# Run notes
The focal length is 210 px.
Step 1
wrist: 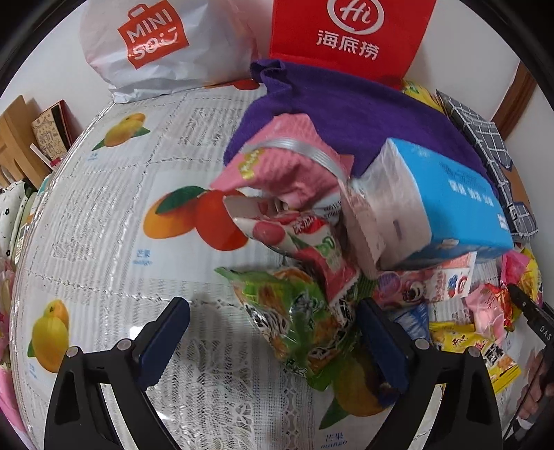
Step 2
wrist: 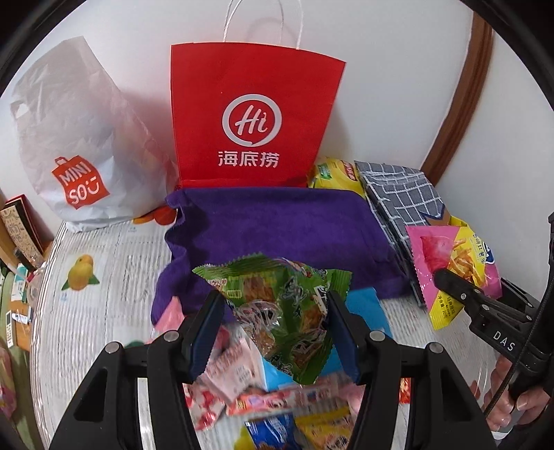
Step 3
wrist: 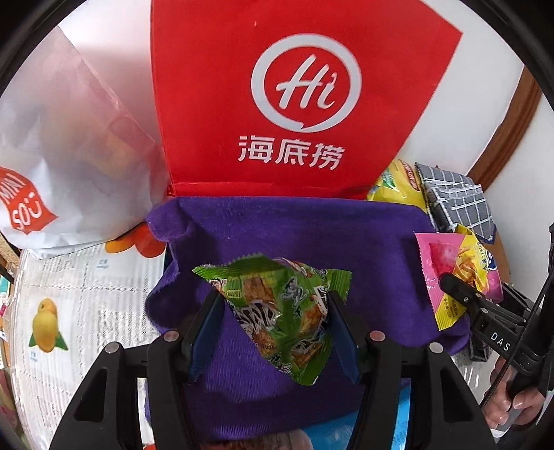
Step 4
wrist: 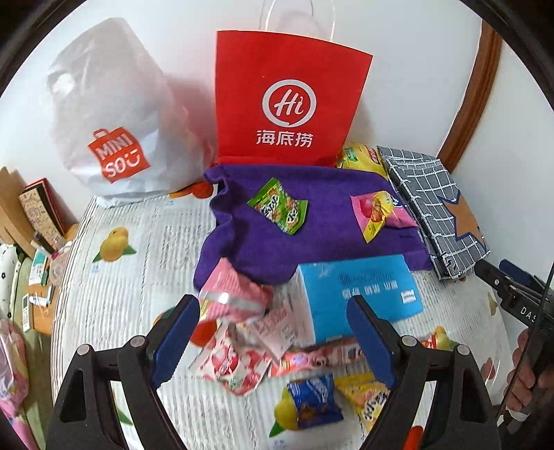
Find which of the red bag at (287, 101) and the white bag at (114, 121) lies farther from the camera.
the red bag
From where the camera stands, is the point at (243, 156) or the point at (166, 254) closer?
the point at (166, 254)
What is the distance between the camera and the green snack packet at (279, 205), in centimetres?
about 29.6cm
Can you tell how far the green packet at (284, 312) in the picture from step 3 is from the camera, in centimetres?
about 8.8cm
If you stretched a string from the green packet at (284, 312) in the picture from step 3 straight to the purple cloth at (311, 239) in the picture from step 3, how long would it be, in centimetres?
about 15.2cm
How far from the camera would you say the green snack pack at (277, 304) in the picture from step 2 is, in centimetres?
about 8.7cm
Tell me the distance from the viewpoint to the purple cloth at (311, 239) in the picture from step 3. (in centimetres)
about 23.2cm
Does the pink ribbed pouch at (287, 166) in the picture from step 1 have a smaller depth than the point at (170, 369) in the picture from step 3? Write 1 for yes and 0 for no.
0
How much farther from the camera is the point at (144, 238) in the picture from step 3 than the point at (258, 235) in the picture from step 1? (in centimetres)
11.0cm
